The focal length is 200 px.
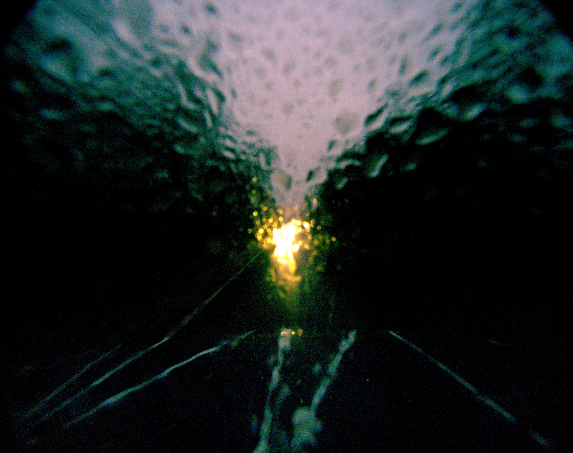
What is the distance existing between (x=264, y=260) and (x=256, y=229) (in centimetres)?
4629

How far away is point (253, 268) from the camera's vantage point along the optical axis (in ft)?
28.1

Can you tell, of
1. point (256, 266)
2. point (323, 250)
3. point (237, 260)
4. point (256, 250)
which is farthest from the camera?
point (256, 250)

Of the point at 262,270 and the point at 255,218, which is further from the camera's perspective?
the point at 255,218

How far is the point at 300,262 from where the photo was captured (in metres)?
9.44

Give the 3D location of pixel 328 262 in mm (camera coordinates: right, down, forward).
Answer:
(1896, 1540, 9339)

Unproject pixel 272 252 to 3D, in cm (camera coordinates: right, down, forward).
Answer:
(-104, 162, 1367)

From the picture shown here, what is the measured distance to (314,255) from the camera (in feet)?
38.6

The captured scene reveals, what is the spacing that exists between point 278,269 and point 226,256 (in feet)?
9.02

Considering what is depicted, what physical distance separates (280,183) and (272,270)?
3004 centimetres

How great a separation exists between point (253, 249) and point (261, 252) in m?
2.64

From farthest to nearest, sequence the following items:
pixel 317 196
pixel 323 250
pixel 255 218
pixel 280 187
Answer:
pixel 317 196
pixel 255 218
pixel 280 187
pixel 323 250

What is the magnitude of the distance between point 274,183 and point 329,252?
26.9 m

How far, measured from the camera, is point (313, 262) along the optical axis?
916 centimetres

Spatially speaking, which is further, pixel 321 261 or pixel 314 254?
pixel 314 254

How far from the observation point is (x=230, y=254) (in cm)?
947

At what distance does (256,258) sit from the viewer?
11195 millimetres

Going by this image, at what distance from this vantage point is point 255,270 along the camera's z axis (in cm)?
805

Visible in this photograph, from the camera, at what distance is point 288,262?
30.7 feet

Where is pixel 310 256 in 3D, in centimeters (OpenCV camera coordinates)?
(132, 154, 1137)

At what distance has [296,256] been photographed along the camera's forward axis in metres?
11.5

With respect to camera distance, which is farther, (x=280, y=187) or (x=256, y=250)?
(x=280, y=187)

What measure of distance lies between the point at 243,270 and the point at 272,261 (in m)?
2.24
